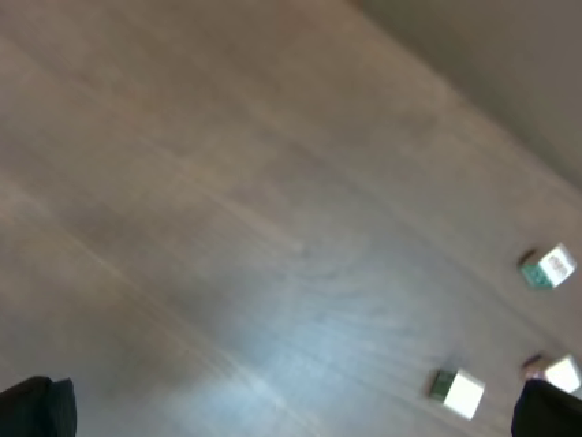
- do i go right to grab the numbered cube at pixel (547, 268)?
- Yes
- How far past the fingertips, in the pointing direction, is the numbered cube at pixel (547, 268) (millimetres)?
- 315 mm
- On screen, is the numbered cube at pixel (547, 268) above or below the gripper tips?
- Above
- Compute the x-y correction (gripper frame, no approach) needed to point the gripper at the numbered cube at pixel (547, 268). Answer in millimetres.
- 268 mm to the right, 140 mm down
